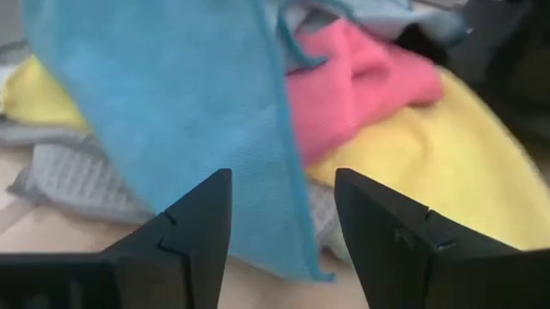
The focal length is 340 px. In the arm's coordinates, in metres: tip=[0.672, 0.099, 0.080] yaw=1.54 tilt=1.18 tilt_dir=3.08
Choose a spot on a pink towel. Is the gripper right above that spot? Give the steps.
Pink towel: pixel (355, 88)
Spot straight below the gripper: (265, 253)
Gap right in the picture ≈ 0.049 m
Gap up in the picture ≈ 0.085 m
Picture right, in the arm's axes = (cos(yaw), sin(yaw)) = (cos(1.54), sin(1.54)) = (0.031, 1.000)
Picture up, in the arm's axes = (-sin(yaw), cos(yaw)) = (-1.000, 0.031)
Move = gap right × picture right + gap up × picture up = 0.049 × (0.031, 1.000) + 0.085 × (-1.000, 0.031) = (-0.083, 0.052) m
Target = tip + move = (0.672, 0.099) + (-0.083, 0.052) = (0.589, 0.151) m
Length of the move = √((-0.083)² + 0.052²) = 0.098 m
Lined up (within 0.02 m)? 0.098 ≥ 0.02, so no
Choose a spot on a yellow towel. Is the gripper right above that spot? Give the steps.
Yellow towel: pixel (419, 172)
Spot straight below the gripper: (265, 253)
Gap right in the picture ≈ 0.088 m
Gap up in the picture ≈ 0.053 m
Picture right, in the arm's axes = (cos(yaw), sin(yaw)) = (cos(1.54), sin(1.54)) = (0.031, 1.000)
Picture up, in the arm's axes = (-sin(yaw), cos(yaw)) = (-1.000, 0.031)
Move = gap right × picture right + gap up × picture up = 0.088 × (0.031, 1.000) + 0.053 × (-1.000, 0.031) = (-0.050, 0.090) m
Target = tip + move = (0.672, 0.099) + (-0.050, 0.090) = (0.622, 0.189) m
Length of the move = √((-0.050)² + 0.090²) = 0.103 m
Lined up (within 0.02 m)? 0.103 ≥ 0.02, so no
